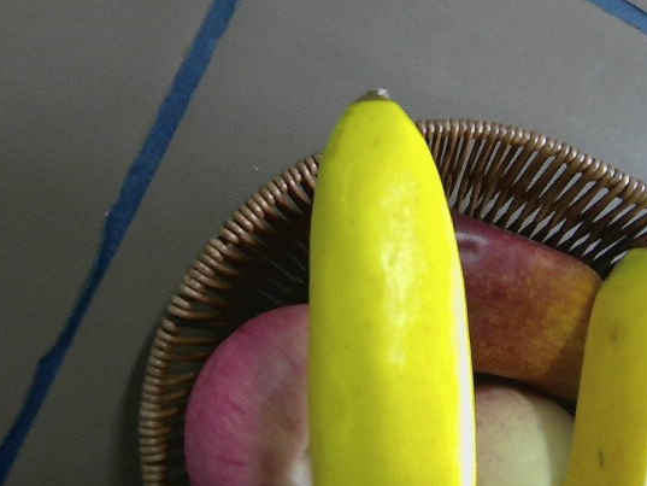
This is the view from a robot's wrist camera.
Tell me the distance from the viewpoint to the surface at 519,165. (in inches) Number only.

8.5

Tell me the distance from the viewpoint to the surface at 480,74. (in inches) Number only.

10.0

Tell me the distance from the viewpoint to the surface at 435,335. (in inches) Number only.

4.5

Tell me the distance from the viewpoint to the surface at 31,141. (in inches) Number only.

9.3

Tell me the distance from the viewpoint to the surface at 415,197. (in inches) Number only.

4.8

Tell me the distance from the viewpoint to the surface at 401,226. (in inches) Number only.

4.7

